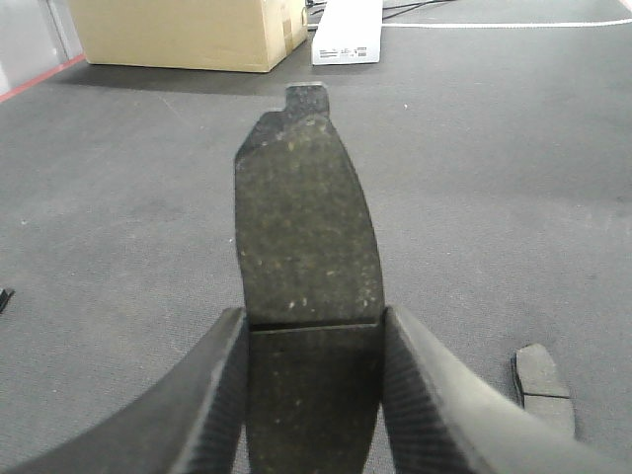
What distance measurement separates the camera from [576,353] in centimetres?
40.2

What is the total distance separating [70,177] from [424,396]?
28.95 inches

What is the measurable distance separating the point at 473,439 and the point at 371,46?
1.003 m

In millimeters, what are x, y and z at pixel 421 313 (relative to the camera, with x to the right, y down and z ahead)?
(97, 85, 450)

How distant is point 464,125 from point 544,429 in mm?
729

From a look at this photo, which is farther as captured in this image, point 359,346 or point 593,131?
point 593,131

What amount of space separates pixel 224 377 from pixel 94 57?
47.28 inches

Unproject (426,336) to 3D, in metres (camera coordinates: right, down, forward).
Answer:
(0.024, 0.025, 0.106)

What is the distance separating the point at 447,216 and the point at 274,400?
1.572ft

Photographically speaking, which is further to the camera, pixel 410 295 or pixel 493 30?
pixel 493 30

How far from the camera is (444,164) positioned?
26.17 inches

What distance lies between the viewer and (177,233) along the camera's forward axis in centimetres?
58.0

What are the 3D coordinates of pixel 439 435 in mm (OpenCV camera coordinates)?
(20, 34, 78)

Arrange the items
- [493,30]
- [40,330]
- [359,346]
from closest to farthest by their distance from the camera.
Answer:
[359,346], [40,330], [493,30]

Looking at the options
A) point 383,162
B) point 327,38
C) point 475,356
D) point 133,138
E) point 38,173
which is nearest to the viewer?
point 475,356

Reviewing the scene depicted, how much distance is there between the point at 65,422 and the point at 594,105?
0.819 meters

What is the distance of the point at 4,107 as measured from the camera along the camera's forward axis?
38.37 inches

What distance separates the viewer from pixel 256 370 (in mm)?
118

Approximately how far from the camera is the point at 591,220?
1.779ft

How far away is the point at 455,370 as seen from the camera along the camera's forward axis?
9.1 cm

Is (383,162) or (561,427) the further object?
(383,162)

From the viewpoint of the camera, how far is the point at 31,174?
731 mm

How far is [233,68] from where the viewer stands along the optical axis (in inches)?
40.27
